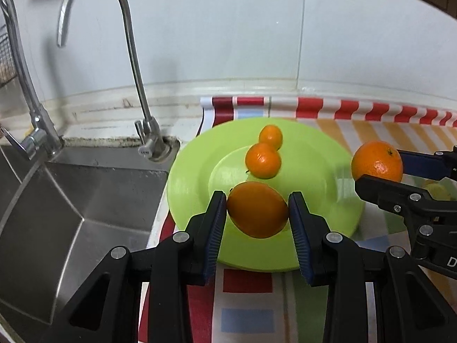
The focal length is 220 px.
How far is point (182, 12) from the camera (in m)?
0.264
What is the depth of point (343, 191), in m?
0.220
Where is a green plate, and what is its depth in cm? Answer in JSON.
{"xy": [315, 163], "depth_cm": 26.4}
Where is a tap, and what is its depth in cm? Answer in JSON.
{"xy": [153, 147], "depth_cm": 27.2}
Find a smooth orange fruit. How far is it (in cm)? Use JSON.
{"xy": [256, 208], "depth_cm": 11.0}
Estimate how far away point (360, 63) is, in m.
0.319
